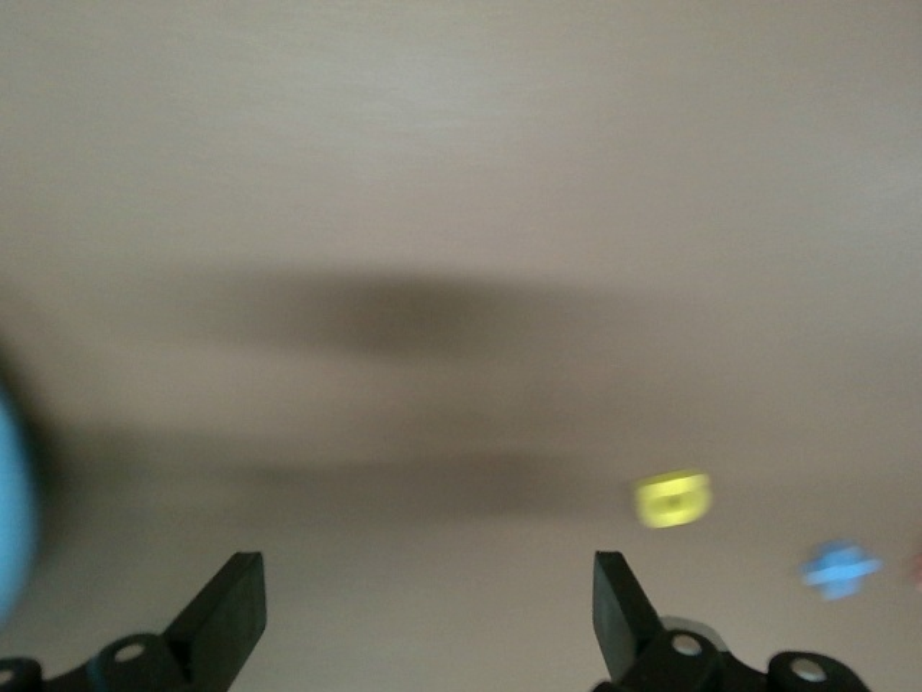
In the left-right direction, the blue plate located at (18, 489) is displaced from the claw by 15.6 centimeters to the left.
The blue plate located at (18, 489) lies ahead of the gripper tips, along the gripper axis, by 4.2 centimeters.
